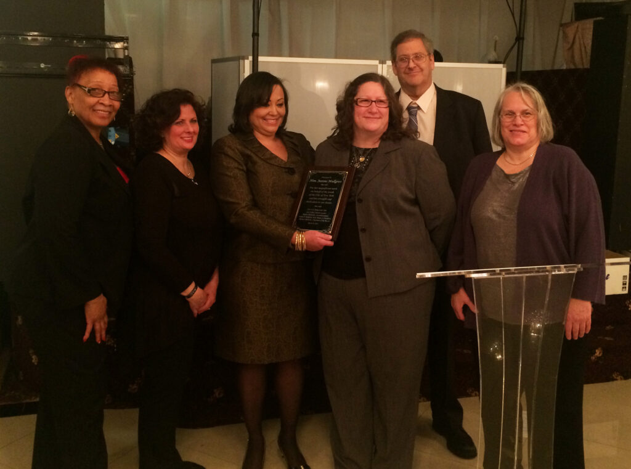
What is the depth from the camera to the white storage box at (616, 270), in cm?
331.6
